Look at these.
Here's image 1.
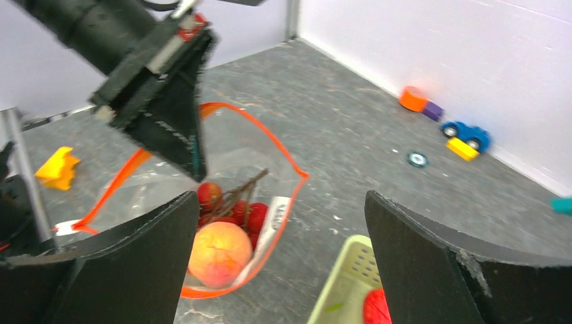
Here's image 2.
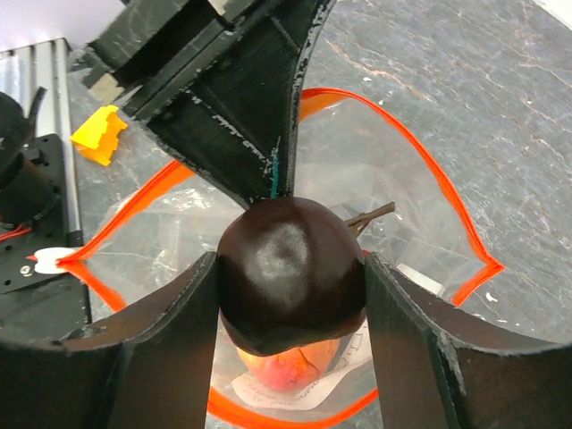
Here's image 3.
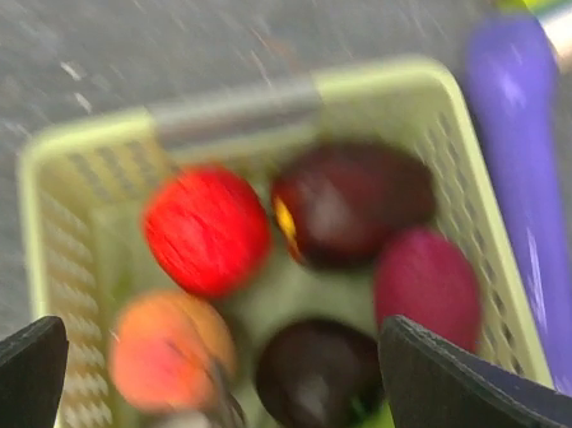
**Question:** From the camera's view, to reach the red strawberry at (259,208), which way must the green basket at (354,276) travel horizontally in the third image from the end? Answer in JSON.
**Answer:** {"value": "left"}

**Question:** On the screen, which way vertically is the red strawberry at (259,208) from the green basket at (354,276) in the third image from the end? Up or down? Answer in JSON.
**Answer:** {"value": "up"}

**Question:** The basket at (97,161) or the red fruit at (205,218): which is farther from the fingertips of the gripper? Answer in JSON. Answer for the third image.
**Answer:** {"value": "basket"}

